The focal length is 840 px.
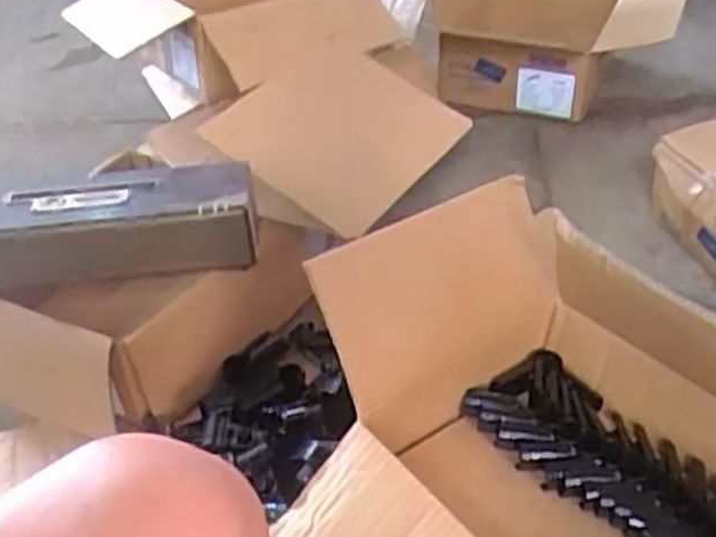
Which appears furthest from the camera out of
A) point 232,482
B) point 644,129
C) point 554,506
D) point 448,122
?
point 644,129

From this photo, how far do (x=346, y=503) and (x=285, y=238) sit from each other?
451mm

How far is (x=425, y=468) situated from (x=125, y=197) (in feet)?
1.56

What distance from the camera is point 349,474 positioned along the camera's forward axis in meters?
0.67

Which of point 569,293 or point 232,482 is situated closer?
point 232,482

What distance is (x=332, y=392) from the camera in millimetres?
908

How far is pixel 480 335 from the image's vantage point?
79.5 cm

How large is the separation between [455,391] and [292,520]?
0.20 metres

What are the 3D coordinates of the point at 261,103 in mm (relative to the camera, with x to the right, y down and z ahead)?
(-143, -247, 1244)

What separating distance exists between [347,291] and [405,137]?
0.57m

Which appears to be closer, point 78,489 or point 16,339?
point 78,489

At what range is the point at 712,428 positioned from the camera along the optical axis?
774mm

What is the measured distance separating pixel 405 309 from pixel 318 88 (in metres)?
0.59

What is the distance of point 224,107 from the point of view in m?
1.32

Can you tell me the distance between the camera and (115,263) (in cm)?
97.7

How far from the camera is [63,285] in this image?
3.255ft

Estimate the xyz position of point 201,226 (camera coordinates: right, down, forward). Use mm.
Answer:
(-178, -49, 957)

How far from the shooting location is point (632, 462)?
762 mm

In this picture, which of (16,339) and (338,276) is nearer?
(338,276)

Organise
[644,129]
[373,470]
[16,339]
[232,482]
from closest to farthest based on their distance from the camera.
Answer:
1. [232,482]
2. [373,470]
3. [16,339]
4. [644,129]

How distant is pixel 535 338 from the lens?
0.85 m

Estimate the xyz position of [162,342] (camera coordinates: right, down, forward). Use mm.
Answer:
(-234, 88, 1020)

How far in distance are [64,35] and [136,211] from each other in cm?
143.3
